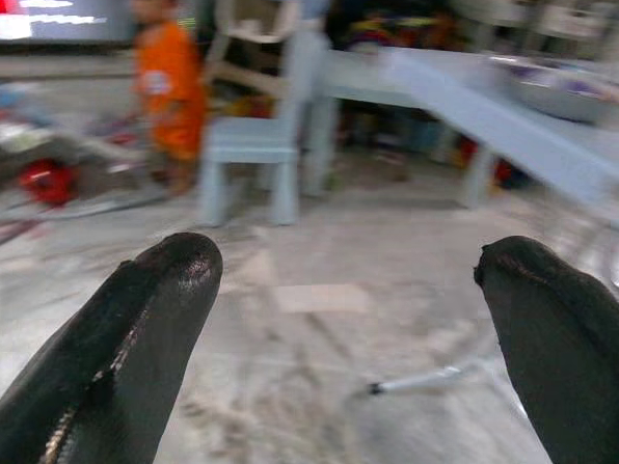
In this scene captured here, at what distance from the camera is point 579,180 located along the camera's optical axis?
14.39 inches

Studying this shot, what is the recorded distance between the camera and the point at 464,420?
946 millimetres

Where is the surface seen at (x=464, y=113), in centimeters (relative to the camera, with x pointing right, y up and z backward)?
(17.3, 13.2, -46.7)

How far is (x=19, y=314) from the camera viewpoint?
40.44 inches

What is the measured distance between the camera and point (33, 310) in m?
1.04

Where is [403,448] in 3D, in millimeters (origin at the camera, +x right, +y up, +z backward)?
(197, -454, -878)

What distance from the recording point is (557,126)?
1.313 feet

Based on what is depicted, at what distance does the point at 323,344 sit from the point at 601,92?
0.81 metres

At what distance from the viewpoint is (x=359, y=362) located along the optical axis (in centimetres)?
103.3

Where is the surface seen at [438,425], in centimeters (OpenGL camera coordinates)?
(28.6, -42.8, -92.9)

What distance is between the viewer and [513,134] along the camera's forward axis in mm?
417

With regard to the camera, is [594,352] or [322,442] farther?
[322,442]

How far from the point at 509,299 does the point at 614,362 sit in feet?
0.09

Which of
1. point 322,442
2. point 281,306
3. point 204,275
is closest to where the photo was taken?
point 204,275

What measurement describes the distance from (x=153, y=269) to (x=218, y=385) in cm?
94.3

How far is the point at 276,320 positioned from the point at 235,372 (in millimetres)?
186

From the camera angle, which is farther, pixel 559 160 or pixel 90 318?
pixel 559 160

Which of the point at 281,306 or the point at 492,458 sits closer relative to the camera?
the point at 492,458

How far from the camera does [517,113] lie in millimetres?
420

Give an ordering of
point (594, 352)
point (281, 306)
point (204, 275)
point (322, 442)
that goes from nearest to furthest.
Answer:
1. point (594, 352)
2. point (204, 275)
3. point (322, 442)
4. point (281, 306)

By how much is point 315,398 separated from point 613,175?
76.8cm

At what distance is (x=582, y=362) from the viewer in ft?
0.22

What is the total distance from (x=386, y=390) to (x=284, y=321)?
31.1cm
